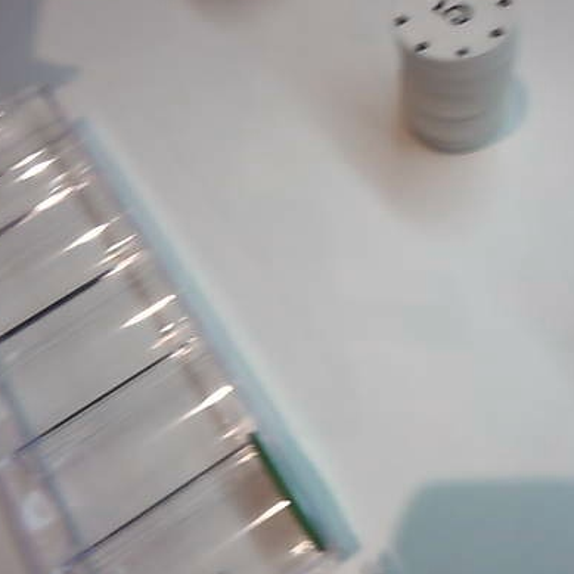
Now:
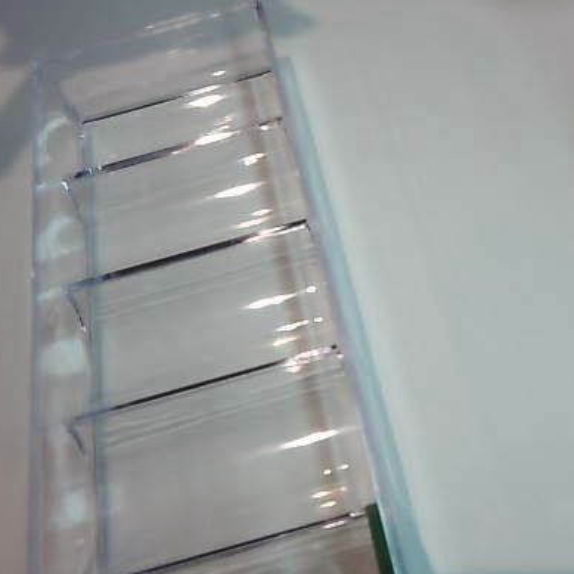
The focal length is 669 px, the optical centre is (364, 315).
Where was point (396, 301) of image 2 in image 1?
[231, 289]
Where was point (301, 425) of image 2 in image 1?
[192, 400]
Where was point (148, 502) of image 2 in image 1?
[95, 490]
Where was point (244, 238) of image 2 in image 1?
[99, 276]
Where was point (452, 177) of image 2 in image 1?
[244, 183]
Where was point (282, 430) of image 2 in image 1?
[177, 406]
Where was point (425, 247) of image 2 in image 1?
[240, 242]
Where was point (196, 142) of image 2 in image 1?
[32, 209]
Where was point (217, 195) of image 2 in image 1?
[65, 248]
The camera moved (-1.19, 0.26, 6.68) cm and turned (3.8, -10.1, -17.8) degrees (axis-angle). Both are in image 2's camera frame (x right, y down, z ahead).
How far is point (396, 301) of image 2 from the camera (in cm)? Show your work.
Match in image 1: (231, 289)
Lens distortion: small
With the camera's turn undone = (231, 289) rotated by (-3.8, 10.1, 17.8) degrees = (356, 312)
Parallax in x = 356 - 396 = -40 px
Pixels from centre = 356 - 364 = -8 px
Depth = (focal length * move right - pixels from centre * move ahead) / parallax = (669 * (-1.19) - (-8) * 6.68) / (-40) = (-796.11 - (-53.44)) / (-40) = -742.67 / (-40) = 18.6 cm
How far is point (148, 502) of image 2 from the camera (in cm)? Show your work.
Match in image 1: (95, 490)
Lens distortion: small
With the camera's turn undone = (95, 490) rotated by (-3.8, 10.1, 17.8) degrees = (175, 456)
Parallax in y = 456 - 502 = -46 px
Pixels from centre = 456 - 315 = 141 px
Depth = (focal length * move down - pixels from centre * move ahead) / parallax = (669 * 0.26 - 141 * 6.68) / (-46) = (173.94 - 941.88) / (-46) = -767.94 / (-46) = 16.7 cm
